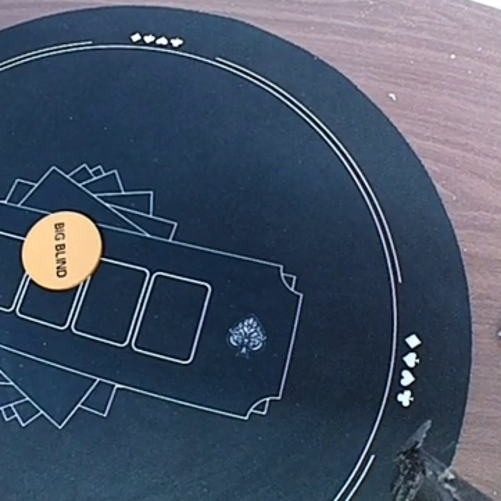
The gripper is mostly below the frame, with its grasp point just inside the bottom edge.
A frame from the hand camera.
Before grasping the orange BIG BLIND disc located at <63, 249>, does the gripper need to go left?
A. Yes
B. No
A.
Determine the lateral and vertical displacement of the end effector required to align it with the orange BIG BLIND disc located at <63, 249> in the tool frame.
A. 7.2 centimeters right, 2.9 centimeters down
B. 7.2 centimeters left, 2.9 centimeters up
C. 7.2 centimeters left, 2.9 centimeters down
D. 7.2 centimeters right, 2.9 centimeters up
C.
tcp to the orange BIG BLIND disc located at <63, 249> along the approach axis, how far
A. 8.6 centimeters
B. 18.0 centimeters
B.
